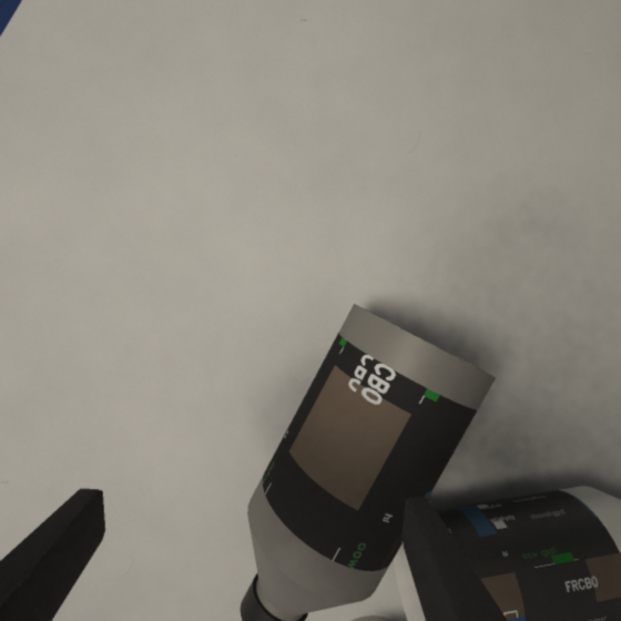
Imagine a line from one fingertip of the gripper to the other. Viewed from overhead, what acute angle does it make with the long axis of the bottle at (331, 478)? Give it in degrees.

65 degrees

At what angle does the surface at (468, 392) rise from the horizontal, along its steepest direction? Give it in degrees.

22 degrees

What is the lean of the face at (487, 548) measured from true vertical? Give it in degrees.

29 degrees

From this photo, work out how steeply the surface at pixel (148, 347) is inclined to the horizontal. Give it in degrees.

0 degrees

